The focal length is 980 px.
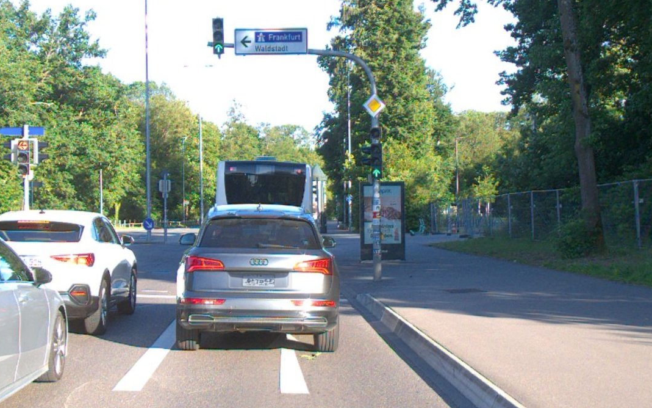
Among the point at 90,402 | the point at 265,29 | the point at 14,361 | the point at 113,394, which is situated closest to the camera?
the point at 14,361

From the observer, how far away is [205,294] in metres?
10.3

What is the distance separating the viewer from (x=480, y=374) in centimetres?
875

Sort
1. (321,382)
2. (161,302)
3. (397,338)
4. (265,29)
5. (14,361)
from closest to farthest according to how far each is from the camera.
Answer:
(14,361)
(321,382)
(397,338)
(161,302)
(265,29)

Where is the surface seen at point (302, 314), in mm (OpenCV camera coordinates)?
(-254, 1104, 10309)

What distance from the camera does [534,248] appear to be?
105 feet

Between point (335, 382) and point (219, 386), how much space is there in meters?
1.10

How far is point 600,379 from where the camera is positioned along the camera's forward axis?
8.16 metres

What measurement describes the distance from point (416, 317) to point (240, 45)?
38.3 feet

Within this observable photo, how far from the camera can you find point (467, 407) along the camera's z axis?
26.6 feet

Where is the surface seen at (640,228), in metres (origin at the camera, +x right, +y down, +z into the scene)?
(9.33, 0.68, 29.65)

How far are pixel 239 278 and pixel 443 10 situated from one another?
2141 centimetres

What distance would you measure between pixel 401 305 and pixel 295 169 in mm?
10088

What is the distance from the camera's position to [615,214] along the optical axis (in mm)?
30535

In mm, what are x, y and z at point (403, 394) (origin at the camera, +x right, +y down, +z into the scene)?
(680, 1593, 8693)

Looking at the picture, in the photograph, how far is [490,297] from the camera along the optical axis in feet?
54.0

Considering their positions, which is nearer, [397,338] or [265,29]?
[397,338]

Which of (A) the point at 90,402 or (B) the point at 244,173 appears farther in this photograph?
(B) the point at 244,173

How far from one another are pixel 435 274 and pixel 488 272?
1.26 m

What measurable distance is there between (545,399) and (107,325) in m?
6.89

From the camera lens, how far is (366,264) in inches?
1157

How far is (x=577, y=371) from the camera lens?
8.69m
